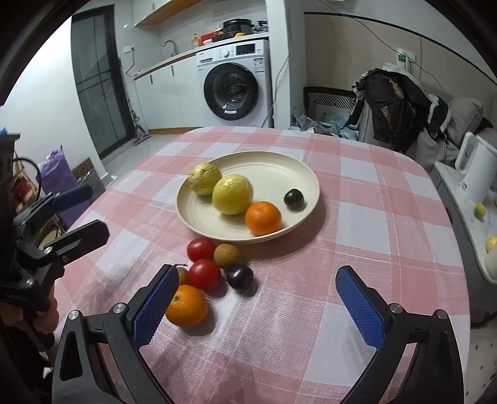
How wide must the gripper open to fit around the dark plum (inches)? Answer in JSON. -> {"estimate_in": 1.0}
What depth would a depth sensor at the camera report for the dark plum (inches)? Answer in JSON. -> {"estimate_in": 9.3}
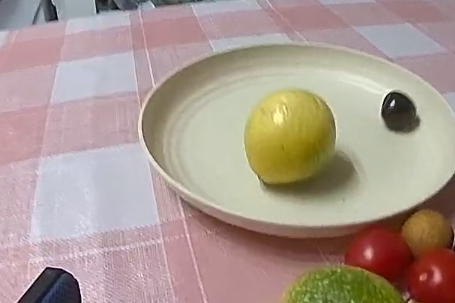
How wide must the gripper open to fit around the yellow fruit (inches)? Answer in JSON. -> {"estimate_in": 2.0}
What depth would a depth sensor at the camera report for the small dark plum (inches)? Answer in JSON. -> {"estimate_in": 11.5}
